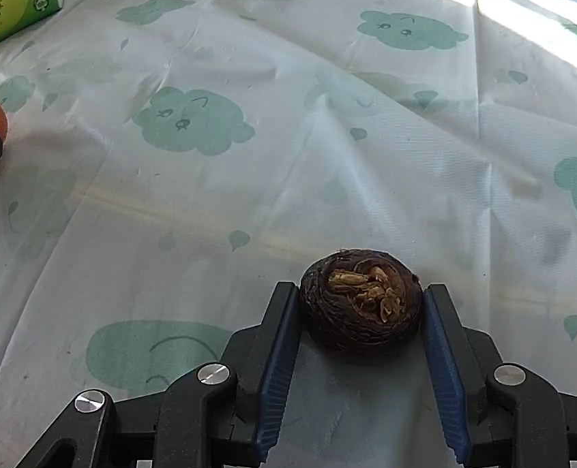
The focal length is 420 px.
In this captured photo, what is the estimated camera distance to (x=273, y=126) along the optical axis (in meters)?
0.180

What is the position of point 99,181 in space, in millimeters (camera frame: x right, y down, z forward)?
(-86, -21, 175)

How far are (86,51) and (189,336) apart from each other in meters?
0.224

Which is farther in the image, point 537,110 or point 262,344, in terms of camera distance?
point 537,110

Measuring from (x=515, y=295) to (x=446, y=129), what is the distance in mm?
79

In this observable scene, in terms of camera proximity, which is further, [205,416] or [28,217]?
[28,217]

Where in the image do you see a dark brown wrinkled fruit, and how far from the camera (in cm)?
(360, 304), 10.9 cm

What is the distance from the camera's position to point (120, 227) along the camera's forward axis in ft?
0.524

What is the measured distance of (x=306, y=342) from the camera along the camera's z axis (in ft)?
0.410

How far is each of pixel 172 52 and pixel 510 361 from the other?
9.10 inches

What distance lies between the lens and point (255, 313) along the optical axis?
5.25 inches

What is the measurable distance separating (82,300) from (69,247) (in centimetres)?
2.7

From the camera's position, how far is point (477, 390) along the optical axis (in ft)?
0.235

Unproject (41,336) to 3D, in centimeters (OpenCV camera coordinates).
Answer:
(-9.4, 4.0, 13.6)

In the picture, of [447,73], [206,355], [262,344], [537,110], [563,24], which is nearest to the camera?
[262,344]

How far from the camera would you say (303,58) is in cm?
20.4

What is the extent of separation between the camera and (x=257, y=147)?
0.174 m

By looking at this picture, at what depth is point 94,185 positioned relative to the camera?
0.174 m
